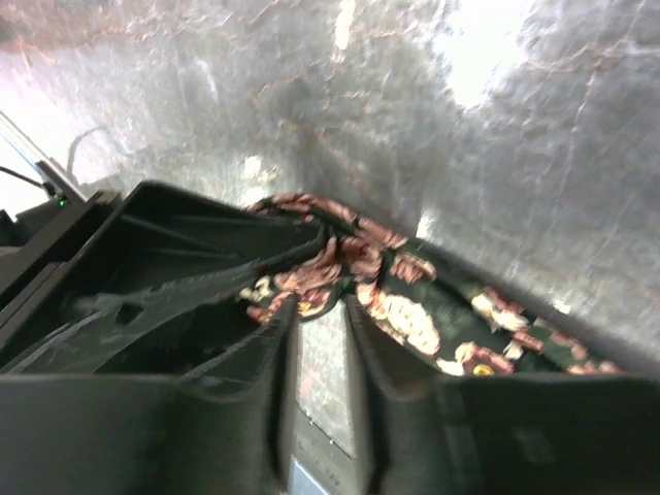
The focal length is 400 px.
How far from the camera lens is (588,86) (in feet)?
0.303

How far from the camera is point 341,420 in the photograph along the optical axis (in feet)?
0.964

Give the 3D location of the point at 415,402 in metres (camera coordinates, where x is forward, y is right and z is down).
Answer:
(0.044, 0.010, 0.017)

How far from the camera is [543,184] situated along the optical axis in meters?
0.111

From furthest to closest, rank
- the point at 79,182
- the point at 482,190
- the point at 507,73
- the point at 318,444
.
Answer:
1. the point at 79,182
2. the point at 318,444
3. the point at 482,190
4. the point at 507,73

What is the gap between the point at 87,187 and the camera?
1.497ft

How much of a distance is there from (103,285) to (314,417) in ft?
0.763

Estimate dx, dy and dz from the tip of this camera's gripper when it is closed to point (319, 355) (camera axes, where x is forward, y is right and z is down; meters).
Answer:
(0.115, -0.004, 0.049)

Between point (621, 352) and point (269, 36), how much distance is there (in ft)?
0.525

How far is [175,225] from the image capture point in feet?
0.546

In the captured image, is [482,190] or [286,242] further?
[286,242]

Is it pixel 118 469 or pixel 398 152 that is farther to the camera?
pixel 398 152

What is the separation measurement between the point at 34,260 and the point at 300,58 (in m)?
0.116

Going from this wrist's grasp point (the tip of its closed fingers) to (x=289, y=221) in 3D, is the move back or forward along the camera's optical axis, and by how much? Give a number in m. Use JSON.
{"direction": "forward", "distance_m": 0.022}

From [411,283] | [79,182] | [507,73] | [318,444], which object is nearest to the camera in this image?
[507,73]

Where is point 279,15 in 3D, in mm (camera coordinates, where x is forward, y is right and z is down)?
(144, -17, -83)

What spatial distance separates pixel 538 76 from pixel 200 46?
0.149 metres

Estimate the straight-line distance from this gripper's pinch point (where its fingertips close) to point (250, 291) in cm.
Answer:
3.1

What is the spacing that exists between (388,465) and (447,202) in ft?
0.301

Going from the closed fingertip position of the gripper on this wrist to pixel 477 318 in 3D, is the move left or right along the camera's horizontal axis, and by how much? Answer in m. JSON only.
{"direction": "right", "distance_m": 0.055}

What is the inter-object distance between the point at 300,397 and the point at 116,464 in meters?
0.313

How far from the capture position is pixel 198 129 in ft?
0.730

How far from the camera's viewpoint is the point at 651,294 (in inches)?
4.17

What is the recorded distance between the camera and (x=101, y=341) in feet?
0.416

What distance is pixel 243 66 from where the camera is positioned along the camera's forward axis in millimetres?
171

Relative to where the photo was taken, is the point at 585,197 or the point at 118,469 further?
the point at 585,197

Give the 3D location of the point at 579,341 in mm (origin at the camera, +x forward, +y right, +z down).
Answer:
(127, 80, 30)
